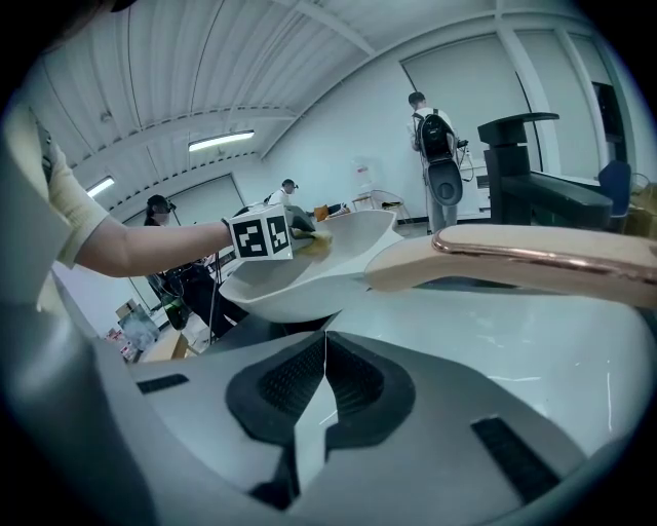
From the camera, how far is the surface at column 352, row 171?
I'd say 2.652 m.
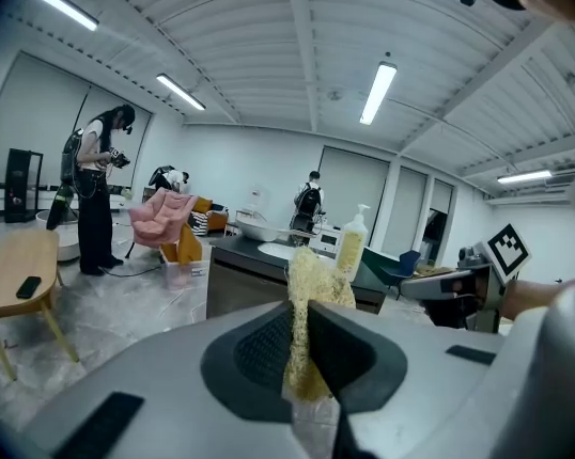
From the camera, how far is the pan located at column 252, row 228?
I'd say 0.874 m.
